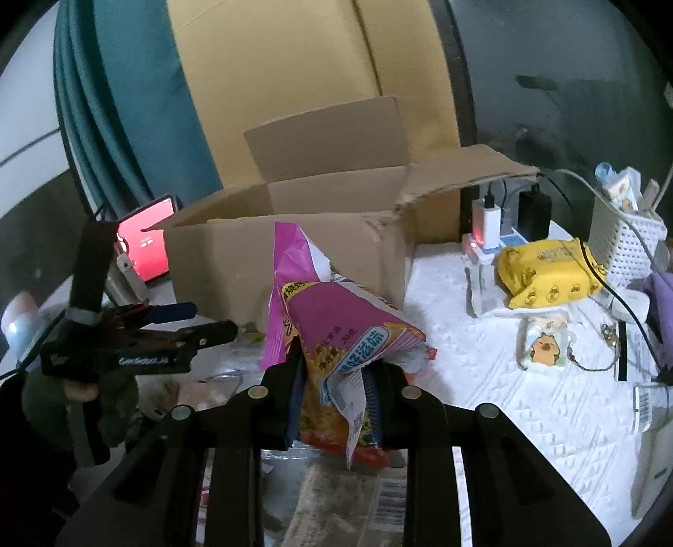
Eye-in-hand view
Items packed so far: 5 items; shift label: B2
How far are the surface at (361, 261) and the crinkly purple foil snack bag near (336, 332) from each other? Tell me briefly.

I get 94 millimetres.

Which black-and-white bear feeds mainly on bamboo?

The giant panda feeds mainly on bamboo.

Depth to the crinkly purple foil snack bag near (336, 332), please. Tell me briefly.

That's 96 millimetres.

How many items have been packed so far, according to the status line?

So far, 5 items have been packed.

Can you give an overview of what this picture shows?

Black gripper jaws are holding a crinkled, colourful foil packet in front of an open cardboard box. To the right, a yellow pouch, chargers, cables and a white basket sit on a white quilted covering. On the left there is another black handheld device and a screen glowing pinkish red.

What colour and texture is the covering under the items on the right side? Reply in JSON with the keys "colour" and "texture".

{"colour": "white", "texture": "quilted"}

